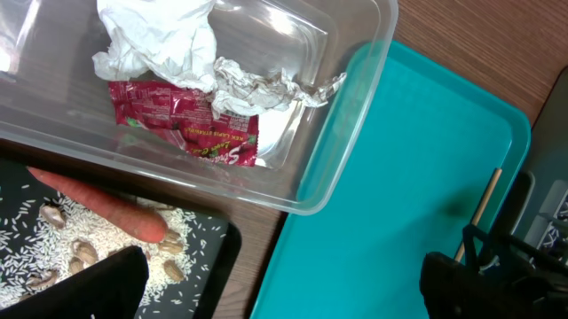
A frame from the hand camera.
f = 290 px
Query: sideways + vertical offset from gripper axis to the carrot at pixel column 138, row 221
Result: 0.136 m to the left, 0.097 m down
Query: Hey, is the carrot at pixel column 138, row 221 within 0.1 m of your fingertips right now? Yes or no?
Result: No
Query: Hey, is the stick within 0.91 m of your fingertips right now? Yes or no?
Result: Yes
